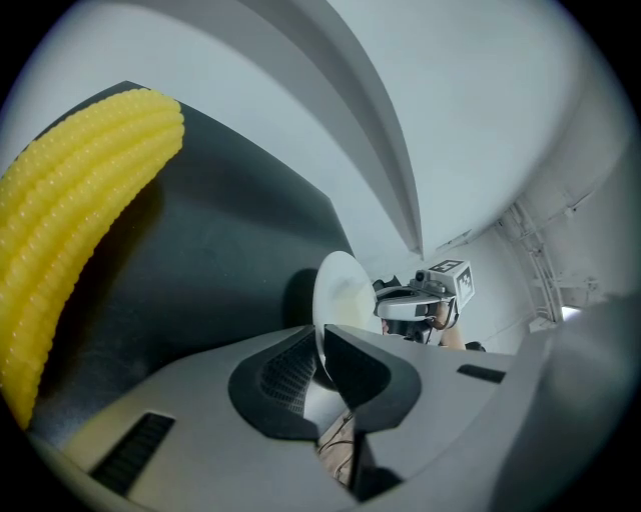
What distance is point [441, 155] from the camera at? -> approximately 33.6 cm
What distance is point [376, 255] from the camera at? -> approximately 163.5 cm
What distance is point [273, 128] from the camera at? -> approximately 33.8 cm
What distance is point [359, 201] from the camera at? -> approximately 74.0 cm
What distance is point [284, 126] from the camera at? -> approximately 34.2 cm
